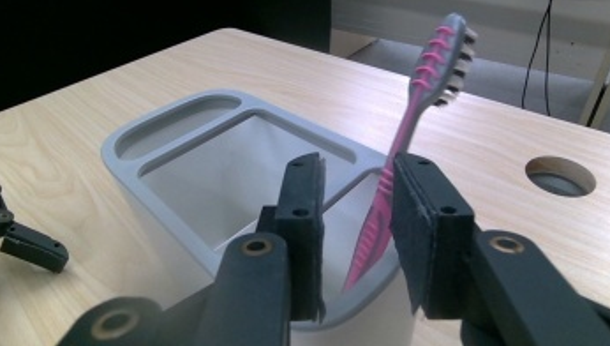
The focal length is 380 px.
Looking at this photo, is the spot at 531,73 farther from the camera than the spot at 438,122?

Yes.

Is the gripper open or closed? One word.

Open

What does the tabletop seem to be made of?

It seems to be made of light wood or a wood-look laminate.

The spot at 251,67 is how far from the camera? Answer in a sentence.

The spot at 251,67 has a depth from the camera of 516 millimeters.

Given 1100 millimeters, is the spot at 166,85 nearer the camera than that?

Yes.

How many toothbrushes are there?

Just one

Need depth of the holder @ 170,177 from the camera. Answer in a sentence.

Relative to the camera, the holder @ 170,177 sits at a depth of 184 millimeters.

